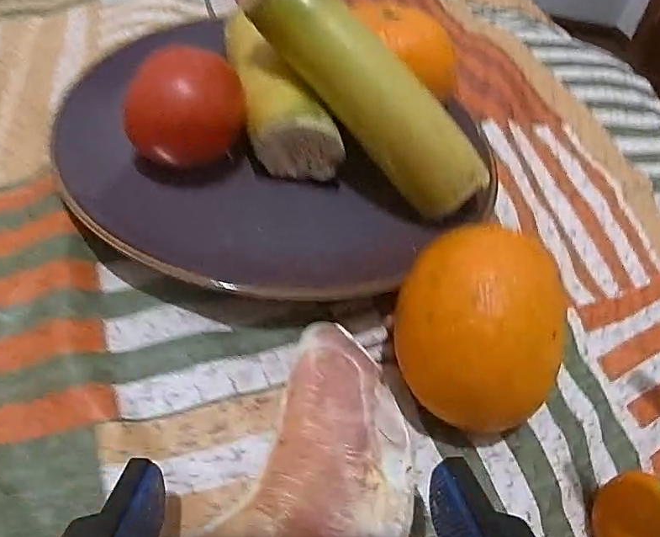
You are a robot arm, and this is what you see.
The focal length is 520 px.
Query: At which pixel can you see the dark plate, and how far away, in cm? Format: JSON
Result: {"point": [266, 238], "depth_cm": 18.9}
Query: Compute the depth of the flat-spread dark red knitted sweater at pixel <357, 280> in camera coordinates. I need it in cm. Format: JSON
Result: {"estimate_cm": null}
Query: Give a pixel on a long green fruit, and its distance along the optical axis in cm. Format: JSON
Result: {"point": [366, 91], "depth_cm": 18.2}
Query: For pixel <483, 497> and the tomato, which is farther from the camera? Format: JSON
Result: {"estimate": "tomato"}
